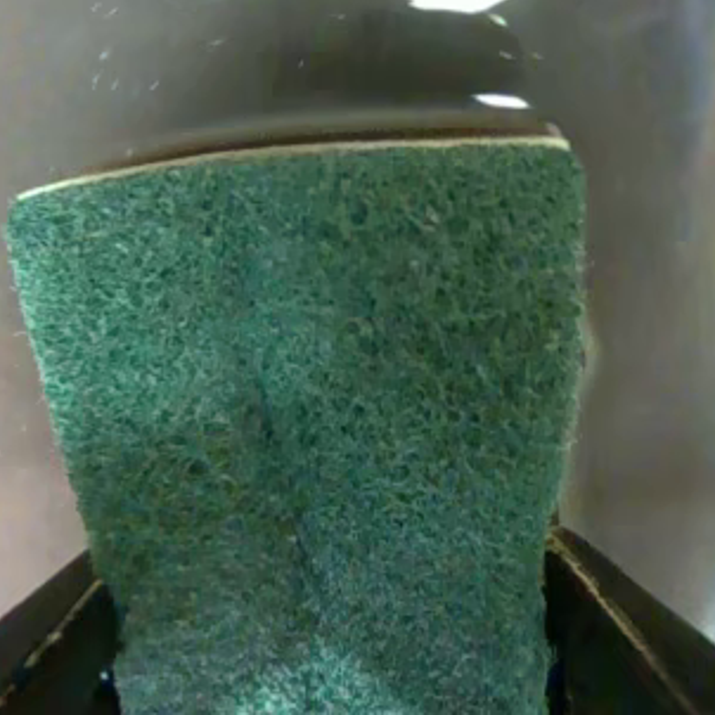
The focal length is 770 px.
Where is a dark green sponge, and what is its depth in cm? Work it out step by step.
Pixel: (304, 304)
Endpoints: (54, 427), (568, 424)
Size in pixels = √((568 - 54)² + (427 - 424)²) = 514 px
Real size ≈ 5.1 cm
Distance from the camera = focal length · real size / size in pixels = 770 · 5.1 / 514 = 7.6 cm
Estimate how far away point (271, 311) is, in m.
0.074
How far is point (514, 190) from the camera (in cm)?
7.0
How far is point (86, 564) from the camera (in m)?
0.080
